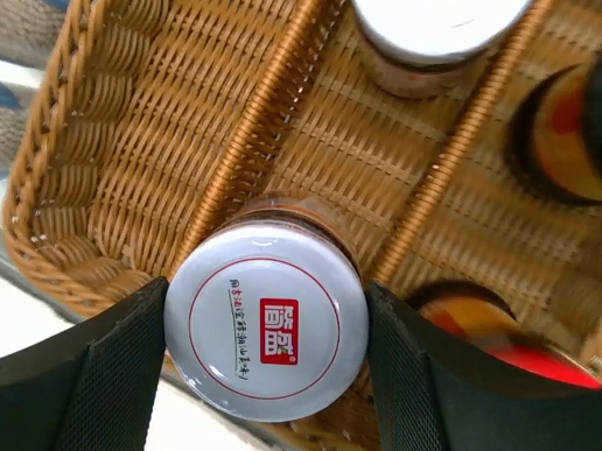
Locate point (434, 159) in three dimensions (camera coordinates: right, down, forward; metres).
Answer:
(0.071, -0.035, 0.248)

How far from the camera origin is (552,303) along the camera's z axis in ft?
0.790

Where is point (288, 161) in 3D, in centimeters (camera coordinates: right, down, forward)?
(-0.7, -3.6, 26.1)

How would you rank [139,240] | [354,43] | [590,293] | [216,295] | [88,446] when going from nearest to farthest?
[88,446] → [216,295] → [590,293] → [354,43] → [139,240]

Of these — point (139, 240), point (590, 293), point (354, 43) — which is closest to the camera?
point (590, 293)

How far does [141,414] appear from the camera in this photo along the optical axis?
4.55 inches

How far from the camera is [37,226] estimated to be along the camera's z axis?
0.804ft

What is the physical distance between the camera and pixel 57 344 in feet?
0.298

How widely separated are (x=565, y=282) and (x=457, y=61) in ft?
0.474

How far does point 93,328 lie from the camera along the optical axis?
100mm

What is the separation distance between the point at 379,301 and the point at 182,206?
0.179 m

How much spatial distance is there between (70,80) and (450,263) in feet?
0.717

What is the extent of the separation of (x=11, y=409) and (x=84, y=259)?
0.219 metres

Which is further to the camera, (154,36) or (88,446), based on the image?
(154,36)

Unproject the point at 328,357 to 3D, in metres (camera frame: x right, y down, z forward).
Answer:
(0.008, 0.037, 0.126)

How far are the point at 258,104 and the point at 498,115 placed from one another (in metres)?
0.126

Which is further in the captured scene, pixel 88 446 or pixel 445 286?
pixel 445 286

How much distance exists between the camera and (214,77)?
0.861 ft

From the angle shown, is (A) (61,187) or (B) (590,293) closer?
(B) (590,293)

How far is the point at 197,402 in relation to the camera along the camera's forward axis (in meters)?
0.292

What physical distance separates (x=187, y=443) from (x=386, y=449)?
22.6 centimetres

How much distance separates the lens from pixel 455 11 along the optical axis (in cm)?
15.0

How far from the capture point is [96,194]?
28.3cm
